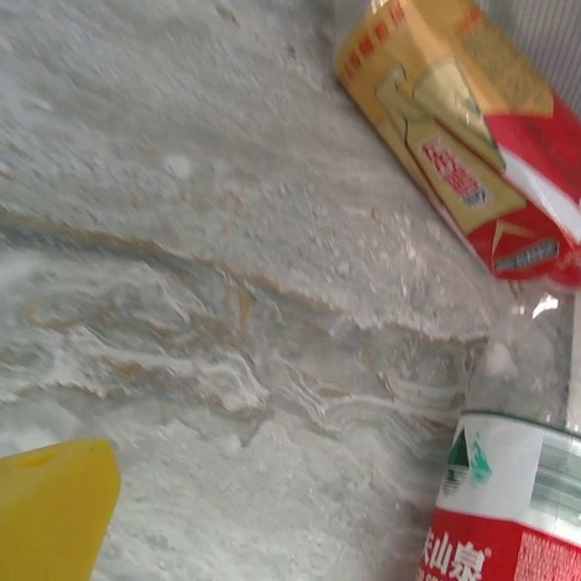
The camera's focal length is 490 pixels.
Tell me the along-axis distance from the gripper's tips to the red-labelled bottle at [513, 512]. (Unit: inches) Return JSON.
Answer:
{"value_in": 2.1}
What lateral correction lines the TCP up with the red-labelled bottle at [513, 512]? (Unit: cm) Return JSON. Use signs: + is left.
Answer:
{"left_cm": -5.6}
